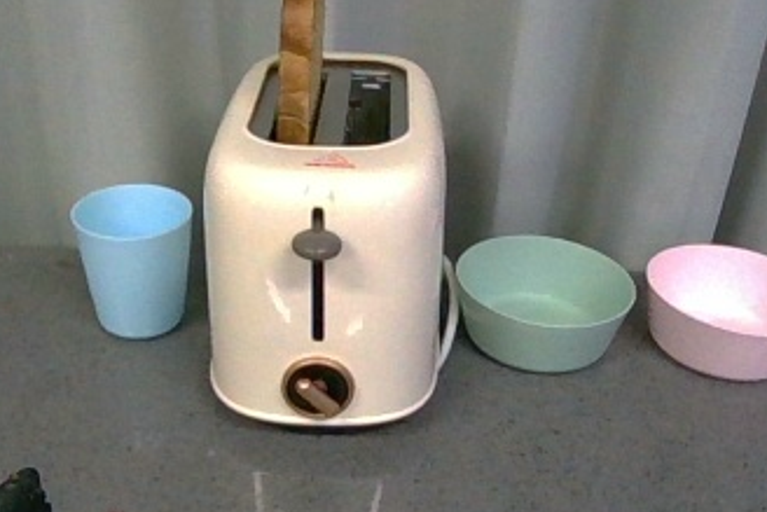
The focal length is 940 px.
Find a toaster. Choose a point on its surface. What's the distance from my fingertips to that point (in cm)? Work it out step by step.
Where the fingertips would meet: pixel (429, 504), depth ≈ 10.2 cm
Toaster: pixel (330, 330), depth ≈ 49.1 cm
Ahead = object depth - fingertip depth = 49.1 - 10.2 = 38.9 cm
Right of the fingertips ≈ -1.8 cm
Down from the fingertips ≈ -1.0 cm
Distance = √(ahead² + right² + down²) = √(38.9² + (-1.8)² + (-1.0)²) = 39.0 cm
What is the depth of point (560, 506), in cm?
50.5
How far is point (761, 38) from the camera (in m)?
0.614
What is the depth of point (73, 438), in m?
0.539
